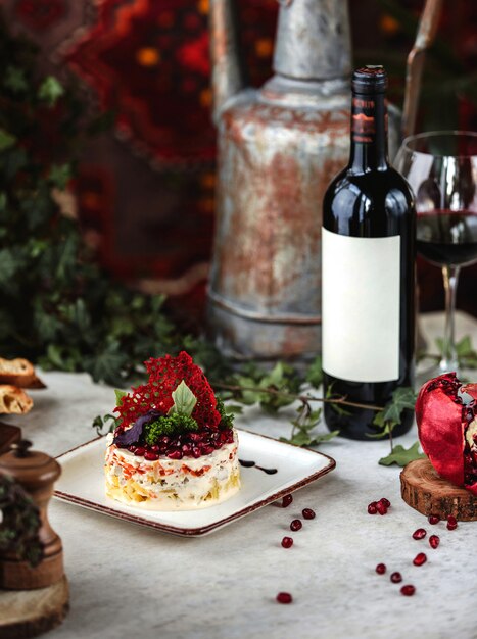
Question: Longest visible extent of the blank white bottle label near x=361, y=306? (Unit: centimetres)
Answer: Around 11.3 centimetres, longest side.

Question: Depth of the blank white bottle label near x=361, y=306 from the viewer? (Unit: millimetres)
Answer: Looks like 1403 millimetres.

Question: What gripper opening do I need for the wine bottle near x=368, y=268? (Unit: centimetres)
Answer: Approximately 7.4 centimetres.

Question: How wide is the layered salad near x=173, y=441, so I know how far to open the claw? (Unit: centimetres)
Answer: Just about 9.5 centimetres.

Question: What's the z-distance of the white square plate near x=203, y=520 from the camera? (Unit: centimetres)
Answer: It's 127.4 centimetres away.

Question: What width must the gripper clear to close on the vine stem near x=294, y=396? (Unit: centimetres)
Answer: 0.3 centimetres wide.

